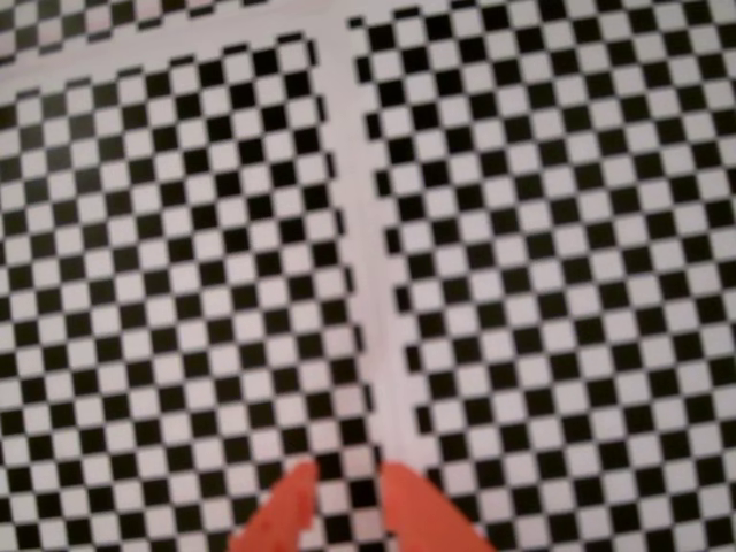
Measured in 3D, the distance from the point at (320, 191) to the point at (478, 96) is 2in.
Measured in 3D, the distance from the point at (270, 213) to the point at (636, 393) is 4in.
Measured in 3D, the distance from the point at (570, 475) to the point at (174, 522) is 4in.
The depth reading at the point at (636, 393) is 4in.
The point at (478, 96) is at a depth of 4in.
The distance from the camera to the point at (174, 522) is 4in.
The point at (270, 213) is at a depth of 4in.
